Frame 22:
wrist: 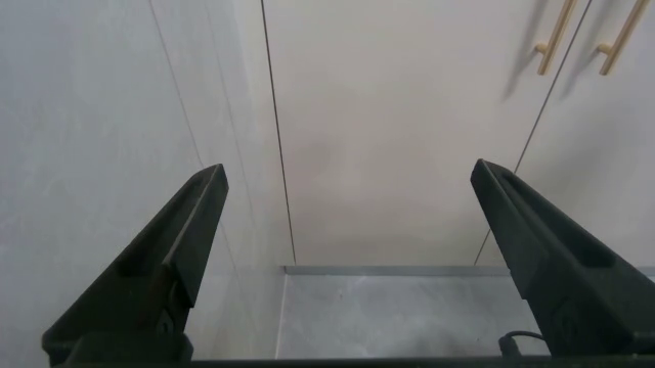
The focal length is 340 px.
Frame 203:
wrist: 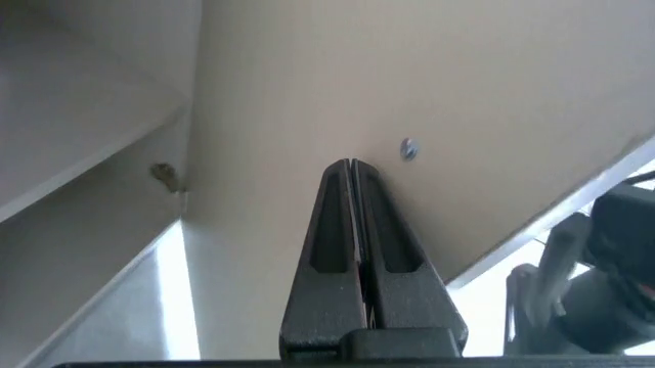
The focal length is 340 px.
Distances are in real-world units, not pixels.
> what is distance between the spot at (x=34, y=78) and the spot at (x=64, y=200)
0.287 meters
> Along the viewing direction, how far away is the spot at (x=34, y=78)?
0.391 meters
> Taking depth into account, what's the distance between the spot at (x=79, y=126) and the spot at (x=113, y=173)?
0.300 meters
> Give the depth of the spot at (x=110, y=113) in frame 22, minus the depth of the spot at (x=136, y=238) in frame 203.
-0.394 meters
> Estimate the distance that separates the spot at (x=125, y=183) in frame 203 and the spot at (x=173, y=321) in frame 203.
0.301 meters
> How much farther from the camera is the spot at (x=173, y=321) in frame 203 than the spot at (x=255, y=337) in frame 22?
0.135 meters
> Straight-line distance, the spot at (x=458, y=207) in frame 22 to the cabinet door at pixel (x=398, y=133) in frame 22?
0.223 meters
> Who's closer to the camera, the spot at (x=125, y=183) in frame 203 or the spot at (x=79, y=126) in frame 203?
the spot at (x=79, y=126) in frame 203
